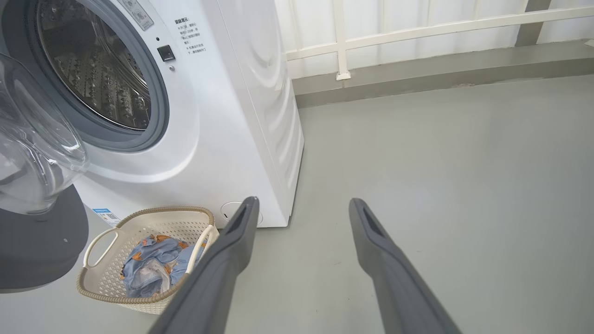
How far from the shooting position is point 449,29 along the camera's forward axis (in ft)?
2.947

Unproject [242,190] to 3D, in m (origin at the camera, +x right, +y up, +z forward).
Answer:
(-0.122, -0.054, 0.497)

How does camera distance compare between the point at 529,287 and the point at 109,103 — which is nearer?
the point at 529,287

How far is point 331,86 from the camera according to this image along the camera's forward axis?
106.1 centimetres

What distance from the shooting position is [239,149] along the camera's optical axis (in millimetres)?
424

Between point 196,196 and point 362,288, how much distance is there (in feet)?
1.335

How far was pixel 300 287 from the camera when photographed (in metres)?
0.458

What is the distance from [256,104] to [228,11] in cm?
15.4

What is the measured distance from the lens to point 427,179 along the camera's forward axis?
0.601 meters

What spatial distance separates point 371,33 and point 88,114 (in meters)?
1.064

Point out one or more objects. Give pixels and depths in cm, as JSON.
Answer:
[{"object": "basket", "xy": [141, 215], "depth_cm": 56.3}, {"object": "clothes", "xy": [152, 262], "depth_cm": 49.5}]

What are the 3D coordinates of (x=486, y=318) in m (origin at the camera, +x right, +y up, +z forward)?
(0.298, -0.242, 0.345)

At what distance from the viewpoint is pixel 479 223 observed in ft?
1.551

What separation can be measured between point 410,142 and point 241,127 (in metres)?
0.575

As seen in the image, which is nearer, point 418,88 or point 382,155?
point 382,155

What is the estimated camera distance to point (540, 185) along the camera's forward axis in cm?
50.1

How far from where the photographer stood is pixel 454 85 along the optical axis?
0.945 meters

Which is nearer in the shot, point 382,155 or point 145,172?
point 145,172
